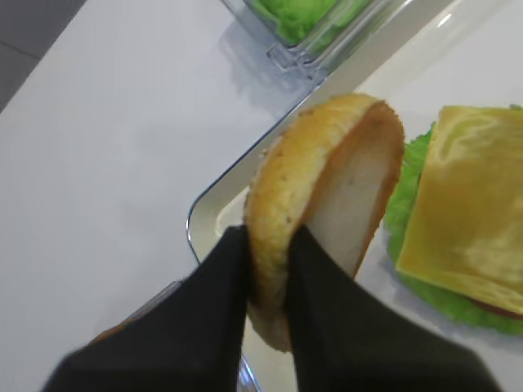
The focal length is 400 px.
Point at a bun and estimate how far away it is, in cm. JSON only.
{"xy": [328, 175], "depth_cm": 11.6}
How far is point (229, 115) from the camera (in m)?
0.355
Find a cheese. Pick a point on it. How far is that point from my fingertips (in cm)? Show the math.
Where the fingertips would meet: pixel (266, 269), depth ≈ 12.1 cm
Cheese: pixel (462, 248), depth ≈ 19.3 cm
Ahead = object depth - fingertip depth = 19.3 - 12.1 = 7.2 cm
Right of the fingertips ≈ 9.4 cm
Down from the fingertips ≈ 0.6 cm
Distance = √(ahead² + right² + down²) = √(7.2² + 9.4² + 0.6²) = 11.9 cm
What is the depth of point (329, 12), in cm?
23.2
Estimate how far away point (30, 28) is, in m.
0.750
